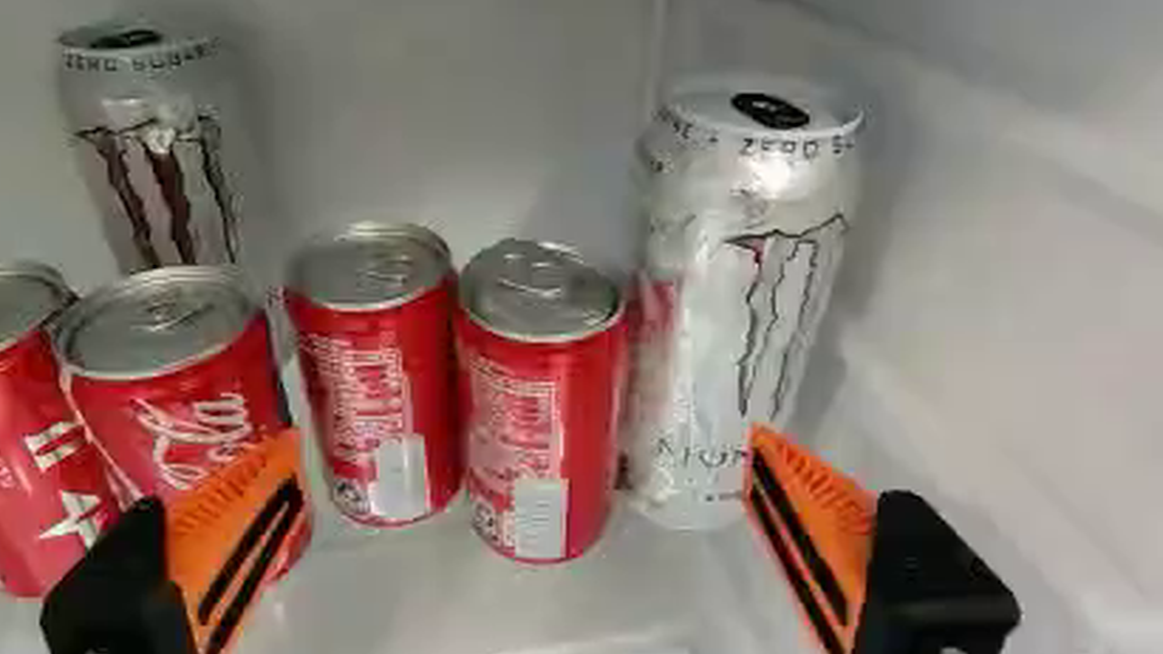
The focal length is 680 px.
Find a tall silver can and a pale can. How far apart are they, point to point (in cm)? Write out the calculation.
Tall silver can: at (748, 157), depth ≈ 17.9 cm
Pale can: at (539, 321), depth ≈ 19.7 cm
Offset across the image ≈ 7.0 cm
Depth offset = 19.7 − 17.9 = 1.8 cm
Total distance = √(offset across the image² + depth offset²) = √(7.0² + 1.8²) = 7.2 cm
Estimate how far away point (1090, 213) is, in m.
0.147
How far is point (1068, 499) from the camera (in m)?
0.162
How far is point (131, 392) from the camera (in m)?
0.176
